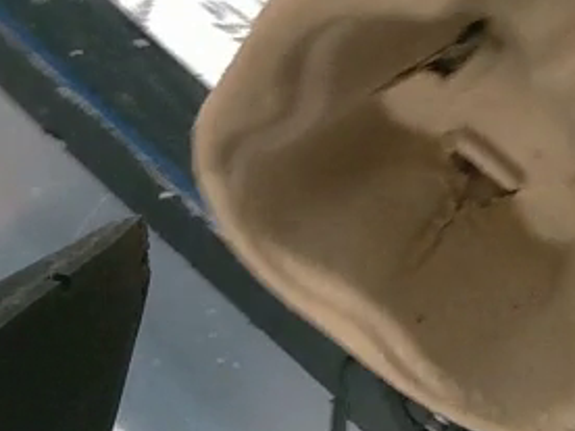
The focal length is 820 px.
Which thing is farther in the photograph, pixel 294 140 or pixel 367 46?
pixel 294 140

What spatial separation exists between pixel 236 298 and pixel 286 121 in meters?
0.259

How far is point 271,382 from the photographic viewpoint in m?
0.444

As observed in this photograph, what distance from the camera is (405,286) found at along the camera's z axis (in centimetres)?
17.3

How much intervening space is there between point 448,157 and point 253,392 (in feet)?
1.067

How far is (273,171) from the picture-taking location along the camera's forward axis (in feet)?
0.531

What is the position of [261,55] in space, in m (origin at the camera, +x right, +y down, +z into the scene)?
(-0.004, -0.027, 0.138)

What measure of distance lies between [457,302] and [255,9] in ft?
0.405

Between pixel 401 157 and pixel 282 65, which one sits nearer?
pixel 282 65

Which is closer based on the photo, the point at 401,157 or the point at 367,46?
the point at 367,46

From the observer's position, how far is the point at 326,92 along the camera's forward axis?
5.59 inches

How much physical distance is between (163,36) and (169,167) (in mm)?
78

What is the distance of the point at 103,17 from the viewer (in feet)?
1.031

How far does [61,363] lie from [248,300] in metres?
0.277

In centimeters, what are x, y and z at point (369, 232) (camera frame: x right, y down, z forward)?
(1.8, 0.3, 17.3)

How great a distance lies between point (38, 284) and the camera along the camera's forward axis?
0.373ft

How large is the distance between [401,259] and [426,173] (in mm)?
19

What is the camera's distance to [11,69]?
1.289ft

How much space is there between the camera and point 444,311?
0.561 ft

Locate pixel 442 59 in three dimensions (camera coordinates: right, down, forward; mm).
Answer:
(28, -28, 142)

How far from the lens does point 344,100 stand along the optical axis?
14.8 centimetres
